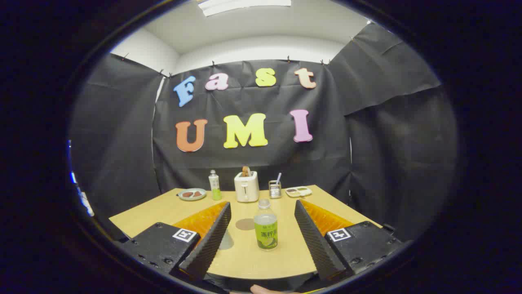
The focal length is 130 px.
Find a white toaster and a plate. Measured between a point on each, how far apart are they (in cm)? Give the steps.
White toaster: pixel (247, 184), depth ≈ 64.7 cm
Plate: pixel (185, 195), depth ≈ 64.8 cm
Gap in the image plane ≈ 40.9 cm
Depth gap = 64.8 - 64.7 = 0.1 cm
Total distance = √(gap in the image plane² + depth gap²) = √(40.9² + 0.1²) = 40.9 cm
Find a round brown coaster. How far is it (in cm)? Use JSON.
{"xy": [243, 223], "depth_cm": 41.9}
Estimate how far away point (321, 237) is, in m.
0.065
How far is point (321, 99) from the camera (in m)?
0.976
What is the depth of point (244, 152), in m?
0.936
